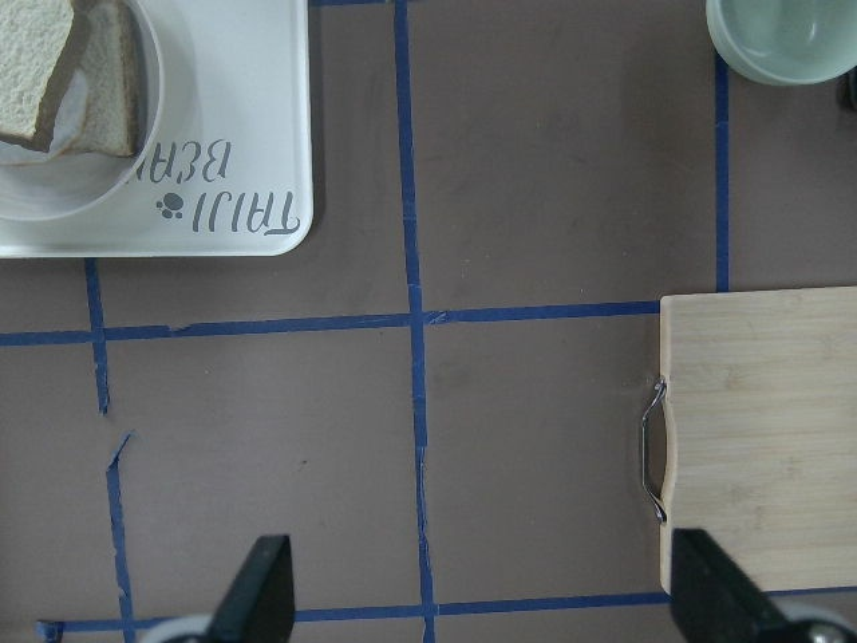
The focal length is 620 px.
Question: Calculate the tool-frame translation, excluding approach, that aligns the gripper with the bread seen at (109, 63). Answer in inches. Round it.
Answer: Left: 9in and up: 8in

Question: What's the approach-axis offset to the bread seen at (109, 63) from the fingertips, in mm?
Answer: 291mm

